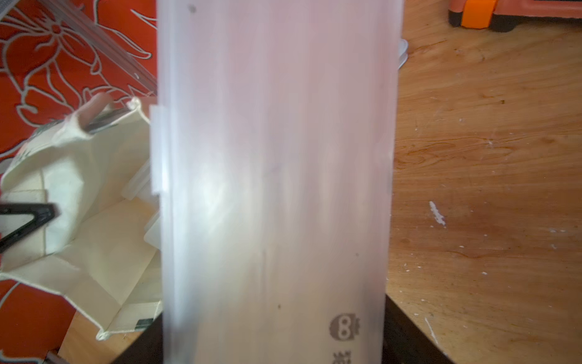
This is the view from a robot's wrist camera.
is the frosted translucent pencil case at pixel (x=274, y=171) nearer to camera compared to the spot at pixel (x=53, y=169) Yep.
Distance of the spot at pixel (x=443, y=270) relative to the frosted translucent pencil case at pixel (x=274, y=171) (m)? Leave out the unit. 0.265
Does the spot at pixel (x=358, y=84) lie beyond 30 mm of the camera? Yep.
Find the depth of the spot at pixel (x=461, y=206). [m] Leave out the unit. 0.255
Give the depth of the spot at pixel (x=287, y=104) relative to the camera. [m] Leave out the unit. 0.061
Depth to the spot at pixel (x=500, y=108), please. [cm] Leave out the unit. 27.8
